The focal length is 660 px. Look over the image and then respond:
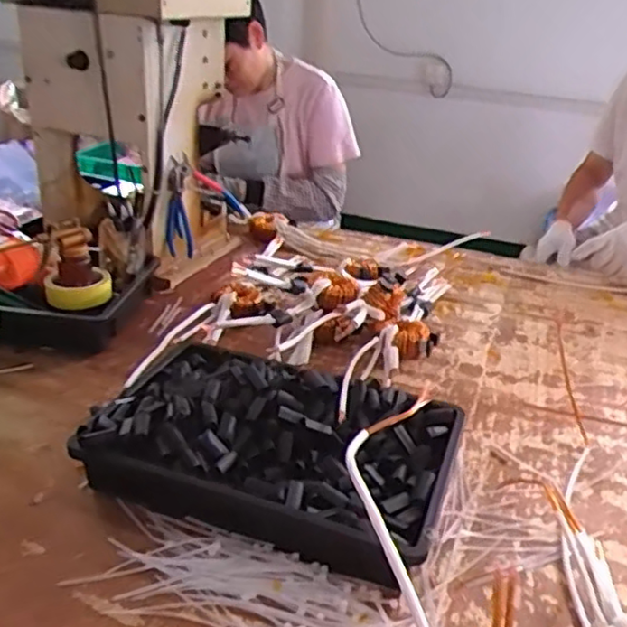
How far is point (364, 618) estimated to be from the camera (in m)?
0.561

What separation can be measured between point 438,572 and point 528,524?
4.84 inches

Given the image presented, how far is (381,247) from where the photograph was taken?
1.316m

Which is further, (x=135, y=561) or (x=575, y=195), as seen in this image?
(x=575, y=195)

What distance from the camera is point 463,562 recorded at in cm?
62.5

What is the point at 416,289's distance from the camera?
1092 mm

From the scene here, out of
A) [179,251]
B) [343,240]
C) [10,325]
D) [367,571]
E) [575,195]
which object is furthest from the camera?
[575,195]

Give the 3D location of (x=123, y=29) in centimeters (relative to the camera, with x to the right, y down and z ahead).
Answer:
(-24.1, -36.0, 83.9)

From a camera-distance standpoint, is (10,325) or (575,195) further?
(575,195)

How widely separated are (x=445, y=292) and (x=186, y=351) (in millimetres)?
498

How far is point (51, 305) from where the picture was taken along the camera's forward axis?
922 mm

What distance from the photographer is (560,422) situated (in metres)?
0.827

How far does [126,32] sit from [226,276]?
0.436 m

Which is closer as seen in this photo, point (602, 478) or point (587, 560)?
point (587, 560)

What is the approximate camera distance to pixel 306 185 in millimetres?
1421

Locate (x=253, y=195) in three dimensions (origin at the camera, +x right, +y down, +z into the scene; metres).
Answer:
(-0.127, -0.249, 1.397)

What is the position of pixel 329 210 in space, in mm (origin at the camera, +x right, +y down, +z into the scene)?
(35, -229, 1478)

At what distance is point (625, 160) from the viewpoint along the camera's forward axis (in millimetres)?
1435

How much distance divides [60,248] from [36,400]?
0.225 meters

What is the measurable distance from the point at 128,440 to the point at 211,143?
2.046 ft

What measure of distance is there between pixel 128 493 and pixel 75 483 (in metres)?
0.071

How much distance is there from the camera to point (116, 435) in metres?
0.636

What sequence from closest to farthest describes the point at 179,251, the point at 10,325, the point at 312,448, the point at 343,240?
the point at 312,448 < the point at 10,325 < the point at 179,251 < the point at 343,240
